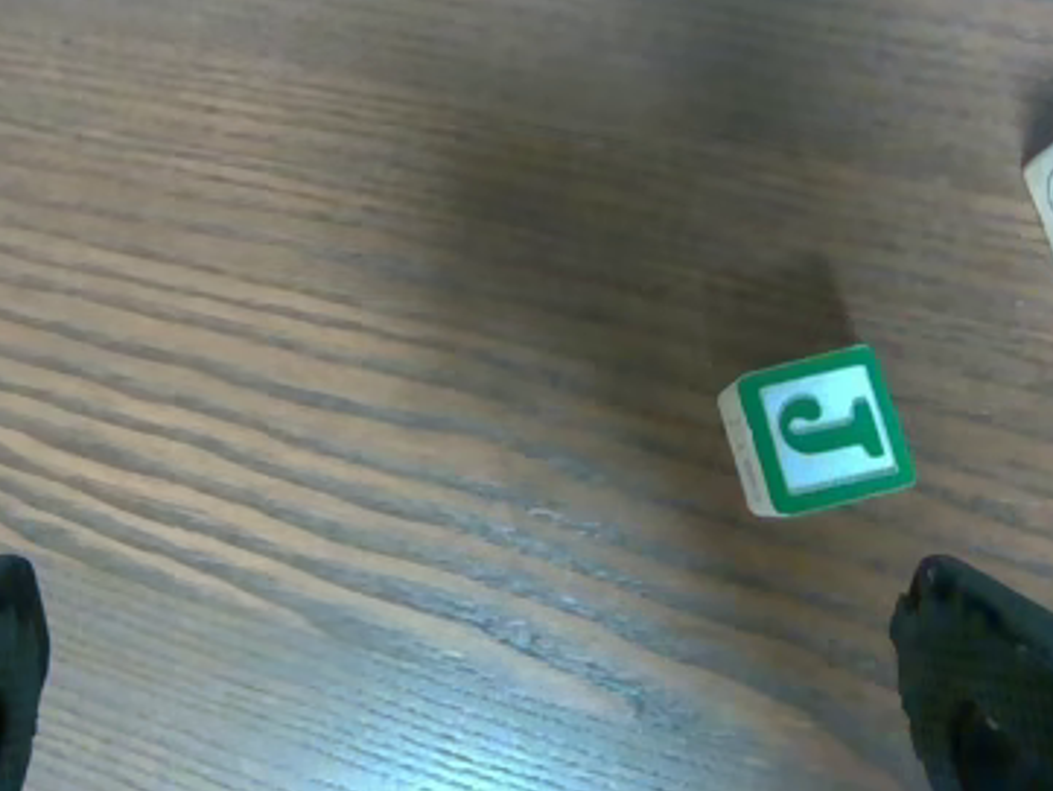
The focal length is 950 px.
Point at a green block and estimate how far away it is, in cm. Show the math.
Location: (809, 410)
Endpoints: (797, 363), (834, 505)
Apparent span = √((834 - 797)² + (505 - 363)²) = 147 px
Physical span ≈ 2.9 cm
Depth = focal length · physical span / apparent span = 950 · 2.9 / 147 = 18.7 cm
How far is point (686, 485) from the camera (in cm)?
22.5
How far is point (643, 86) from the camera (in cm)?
24.9
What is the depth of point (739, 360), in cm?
23.0
